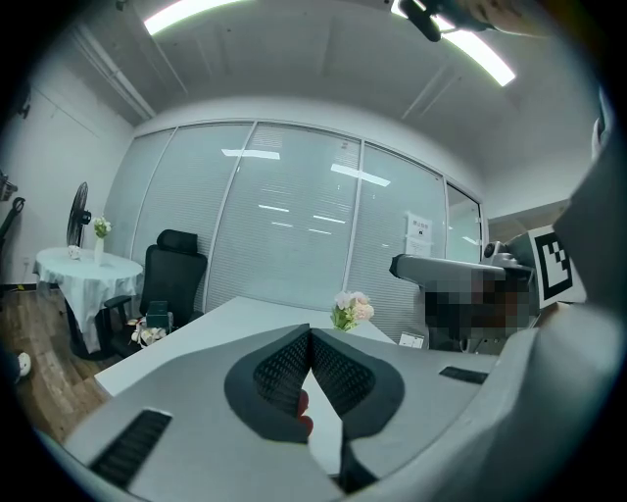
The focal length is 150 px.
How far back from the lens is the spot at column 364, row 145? 50.0 inches
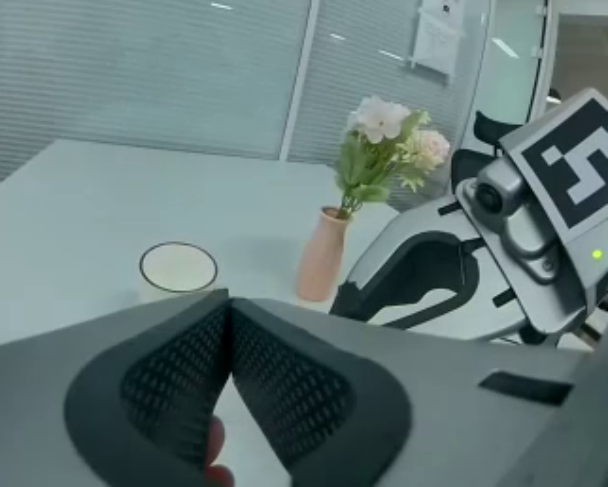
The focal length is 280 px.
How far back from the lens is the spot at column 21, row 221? 13.1 inches
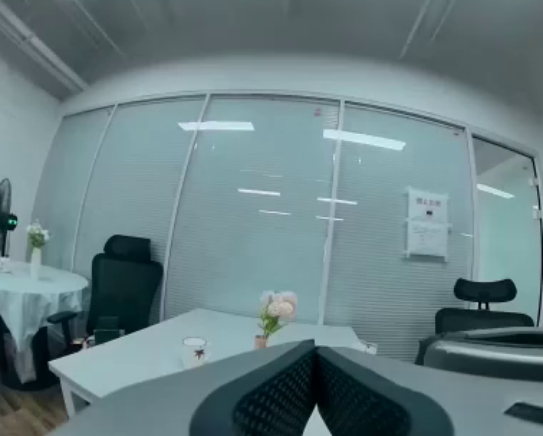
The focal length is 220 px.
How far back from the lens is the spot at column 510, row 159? 48.0 inches
